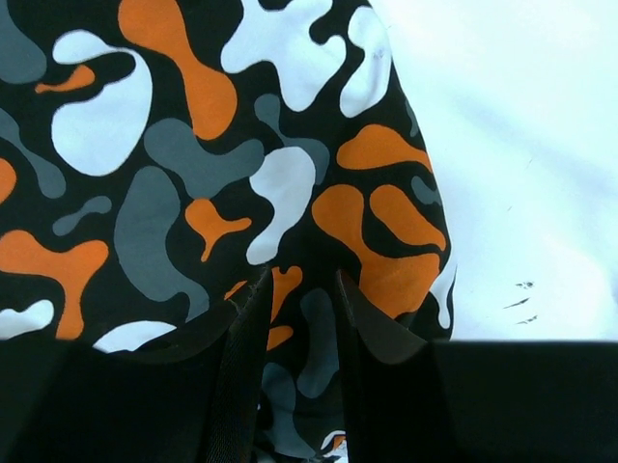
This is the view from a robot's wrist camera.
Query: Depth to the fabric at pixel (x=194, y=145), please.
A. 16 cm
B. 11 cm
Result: A
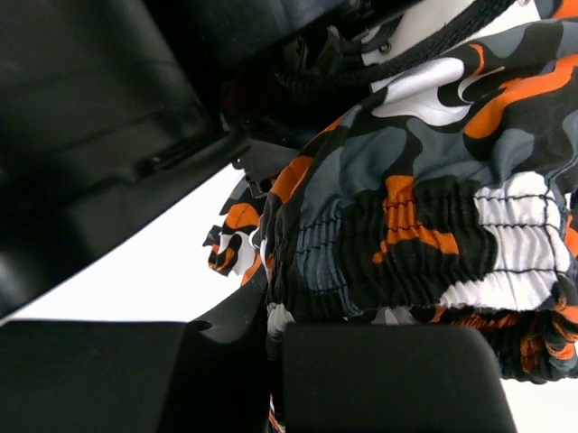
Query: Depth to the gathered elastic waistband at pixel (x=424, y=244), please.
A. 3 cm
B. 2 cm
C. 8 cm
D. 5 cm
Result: C
